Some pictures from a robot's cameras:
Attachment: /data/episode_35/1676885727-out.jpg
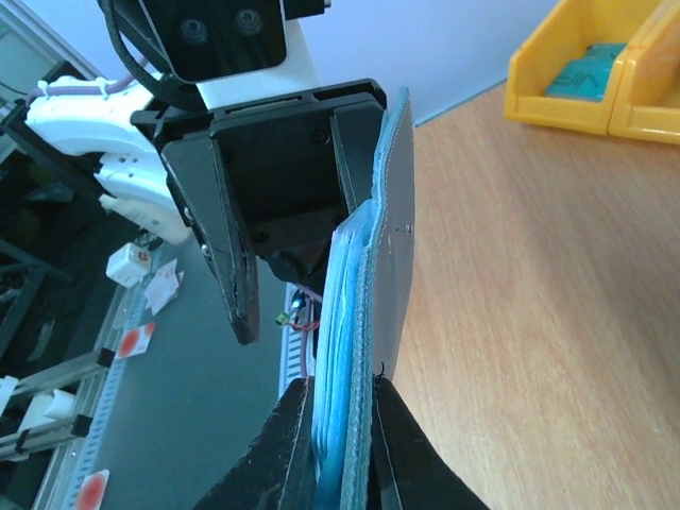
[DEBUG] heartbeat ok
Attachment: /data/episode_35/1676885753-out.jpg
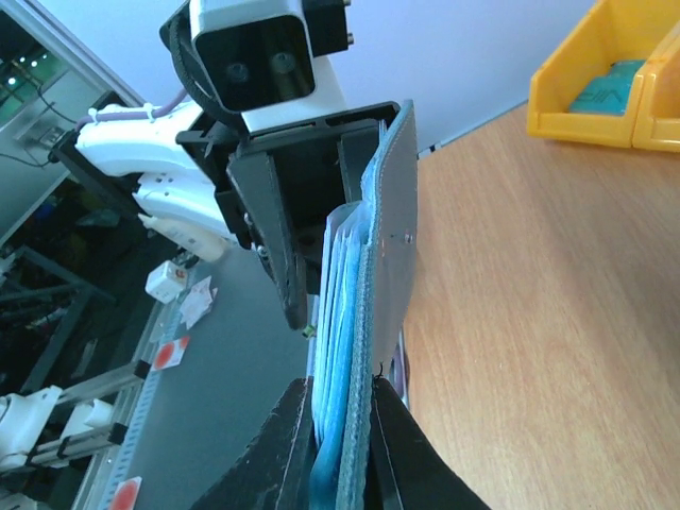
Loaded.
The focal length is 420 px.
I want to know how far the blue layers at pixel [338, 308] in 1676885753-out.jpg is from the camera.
Approx. 8.7 centimetres.
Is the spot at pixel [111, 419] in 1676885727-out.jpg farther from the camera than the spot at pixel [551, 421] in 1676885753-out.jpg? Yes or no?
Yes.
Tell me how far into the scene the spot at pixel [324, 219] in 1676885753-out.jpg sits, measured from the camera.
Approx. 22.2 centimetres.
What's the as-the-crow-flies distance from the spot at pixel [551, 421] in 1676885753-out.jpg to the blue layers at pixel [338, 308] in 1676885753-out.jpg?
Approx. 32.3 centimetres.
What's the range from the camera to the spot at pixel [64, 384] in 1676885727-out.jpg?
Approx. 75.4 centimetres.
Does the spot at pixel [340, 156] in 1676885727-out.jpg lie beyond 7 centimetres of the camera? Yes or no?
Yes.
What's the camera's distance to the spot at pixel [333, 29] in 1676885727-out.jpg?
Approx. 59.1 centimetres.
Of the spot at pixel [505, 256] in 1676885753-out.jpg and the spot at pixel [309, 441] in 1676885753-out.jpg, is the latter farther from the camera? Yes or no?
No.
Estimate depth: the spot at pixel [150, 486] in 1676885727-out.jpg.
Approx. 51.3 centimetres.
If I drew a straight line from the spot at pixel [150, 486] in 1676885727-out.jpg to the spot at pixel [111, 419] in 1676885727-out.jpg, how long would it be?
Approx. 16.8 centimetres.
